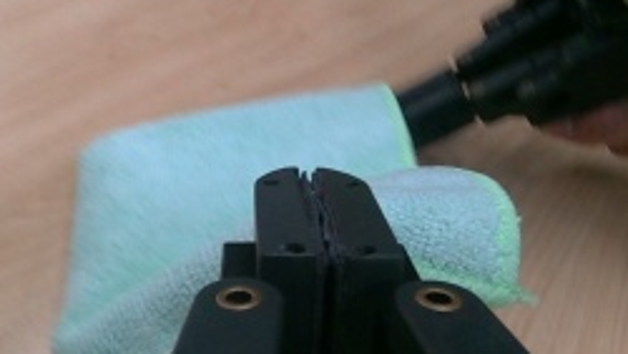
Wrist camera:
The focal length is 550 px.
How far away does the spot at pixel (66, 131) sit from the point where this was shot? Approximately 0.229 m
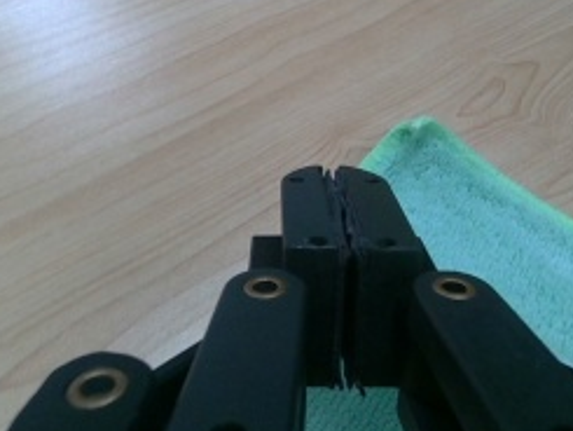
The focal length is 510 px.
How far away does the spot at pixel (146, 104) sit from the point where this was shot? Approximately 0.201 m
